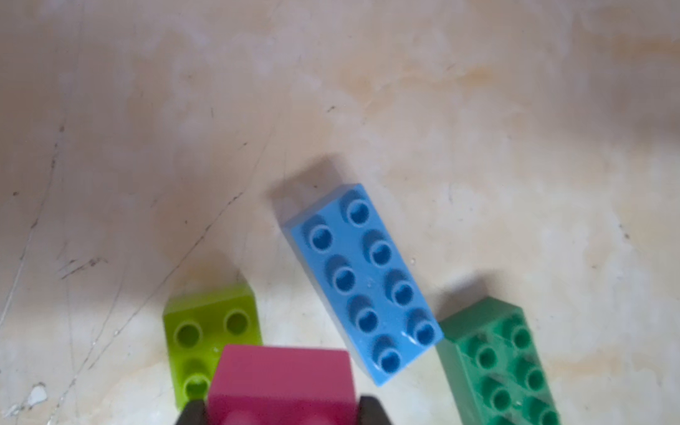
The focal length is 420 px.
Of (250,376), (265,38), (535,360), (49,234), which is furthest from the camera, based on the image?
(535,360)

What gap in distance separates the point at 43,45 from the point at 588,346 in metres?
0.259

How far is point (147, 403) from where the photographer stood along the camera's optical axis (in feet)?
0.497

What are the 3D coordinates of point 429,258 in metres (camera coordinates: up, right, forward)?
(-0.018, 0.036, 0.189)

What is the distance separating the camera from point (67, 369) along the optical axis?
0.142 m

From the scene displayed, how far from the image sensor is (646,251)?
22.7 cm

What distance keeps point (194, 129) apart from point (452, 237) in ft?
0.383

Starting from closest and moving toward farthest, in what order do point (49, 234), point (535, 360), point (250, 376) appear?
1. point (250, 376)
2. point (49, 234)
3. point (535, 360)

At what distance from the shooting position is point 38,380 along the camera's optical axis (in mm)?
139

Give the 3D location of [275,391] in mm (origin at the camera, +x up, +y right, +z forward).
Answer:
(-35, -14, 91)

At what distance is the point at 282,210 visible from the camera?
0.166 meters

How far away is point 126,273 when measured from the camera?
0.483 feet

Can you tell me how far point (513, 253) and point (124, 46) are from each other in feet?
0.597

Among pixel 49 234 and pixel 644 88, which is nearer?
pixel 49 234

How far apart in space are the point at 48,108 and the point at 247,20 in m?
0.080

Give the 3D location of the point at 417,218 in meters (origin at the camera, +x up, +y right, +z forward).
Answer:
(-0.002, 0.031, 0.186)

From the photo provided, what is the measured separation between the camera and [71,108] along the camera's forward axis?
138 millimetres

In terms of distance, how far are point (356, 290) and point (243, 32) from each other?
4.03 inches

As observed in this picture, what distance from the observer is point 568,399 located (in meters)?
0.214

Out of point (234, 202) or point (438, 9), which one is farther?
point (438, 9)

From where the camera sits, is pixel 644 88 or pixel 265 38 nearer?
pixel 265 38

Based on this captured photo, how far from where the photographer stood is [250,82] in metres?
0.160

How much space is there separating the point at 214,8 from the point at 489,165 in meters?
0.133
